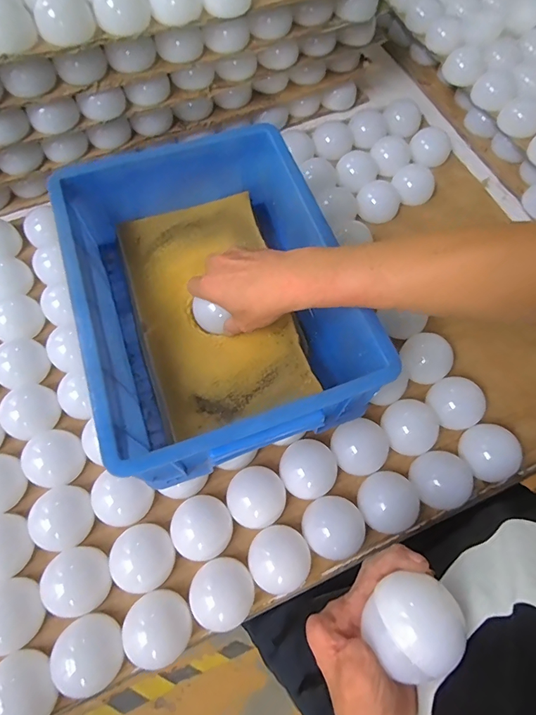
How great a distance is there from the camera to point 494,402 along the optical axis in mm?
515

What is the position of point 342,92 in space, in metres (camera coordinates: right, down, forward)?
(0.132, -0.467, 0.721)

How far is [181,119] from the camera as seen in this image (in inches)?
25.75

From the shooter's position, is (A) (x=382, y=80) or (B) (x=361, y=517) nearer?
(B) (x=361, y=517)

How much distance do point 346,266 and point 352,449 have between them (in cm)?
22.7

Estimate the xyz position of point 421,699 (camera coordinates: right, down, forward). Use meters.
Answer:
(0.110, 0.244, 0.291)

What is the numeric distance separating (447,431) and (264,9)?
2.002 ft

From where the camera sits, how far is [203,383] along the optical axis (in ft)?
1.431

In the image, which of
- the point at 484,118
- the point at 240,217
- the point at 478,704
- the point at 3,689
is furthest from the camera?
the point at 484,118

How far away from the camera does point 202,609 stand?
1.332 ft

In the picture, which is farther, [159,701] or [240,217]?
[159,701]

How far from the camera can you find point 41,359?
0.517 m

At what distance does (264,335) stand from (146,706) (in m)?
1.051

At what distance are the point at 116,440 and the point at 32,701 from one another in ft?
0.897

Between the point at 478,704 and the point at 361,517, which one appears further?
the point at 361,517

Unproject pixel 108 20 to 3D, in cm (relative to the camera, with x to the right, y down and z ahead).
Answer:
(-19.3, -40.9, 49.5)

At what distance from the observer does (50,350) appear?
0.522m

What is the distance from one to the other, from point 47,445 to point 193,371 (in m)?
0.195

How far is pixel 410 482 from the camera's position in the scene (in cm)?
45.8

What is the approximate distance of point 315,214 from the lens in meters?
0.421

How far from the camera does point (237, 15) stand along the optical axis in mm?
539

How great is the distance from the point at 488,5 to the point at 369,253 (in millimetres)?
753

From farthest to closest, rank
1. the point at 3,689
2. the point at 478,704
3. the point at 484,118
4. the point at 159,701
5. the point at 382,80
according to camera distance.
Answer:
the point at 159,701
the point at 382,80
the point at 484,118
the point at 3,689
the point at 478,704
